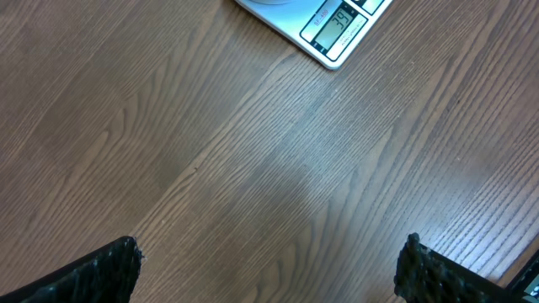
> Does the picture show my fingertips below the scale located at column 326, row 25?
yes
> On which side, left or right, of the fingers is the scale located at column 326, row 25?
right
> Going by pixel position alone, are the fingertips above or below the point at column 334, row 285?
above
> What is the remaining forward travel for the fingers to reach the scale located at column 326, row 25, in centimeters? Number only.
29.2
